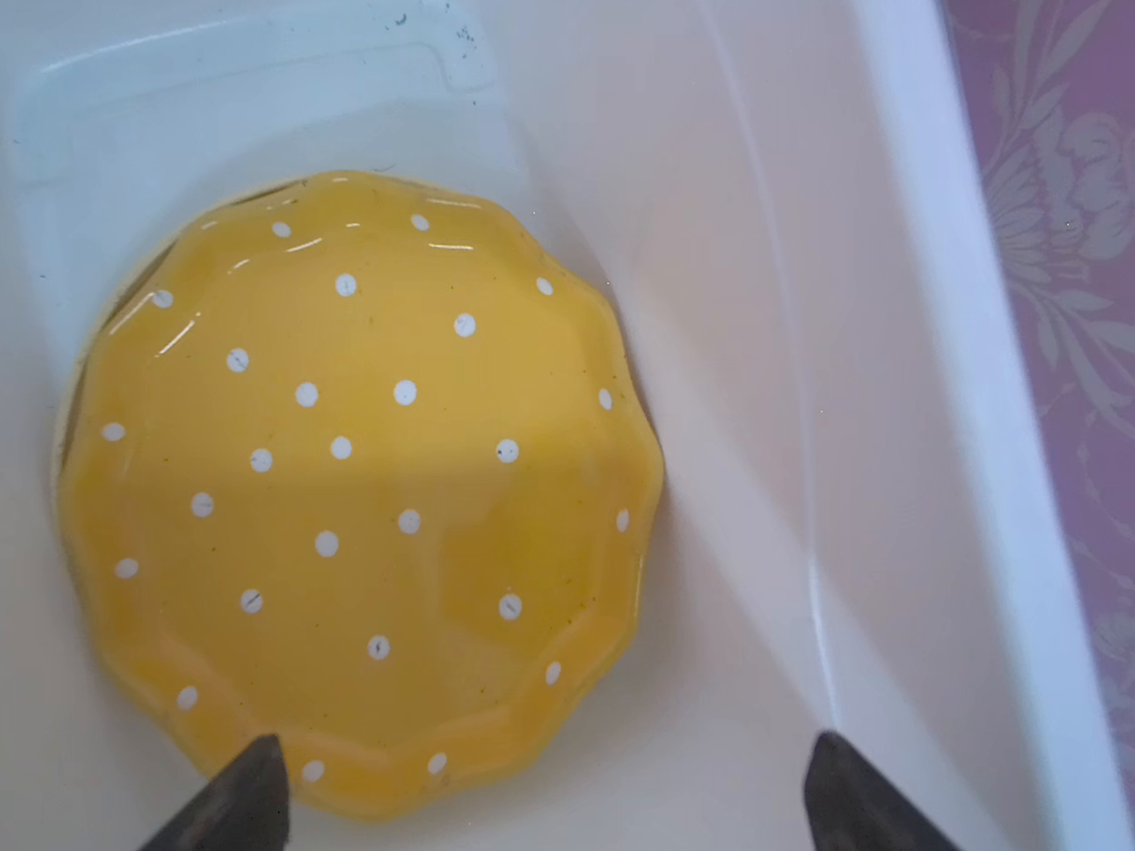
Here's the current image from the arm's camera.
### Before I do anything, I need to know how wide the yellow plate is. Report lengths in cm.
About 19.0 cm across.

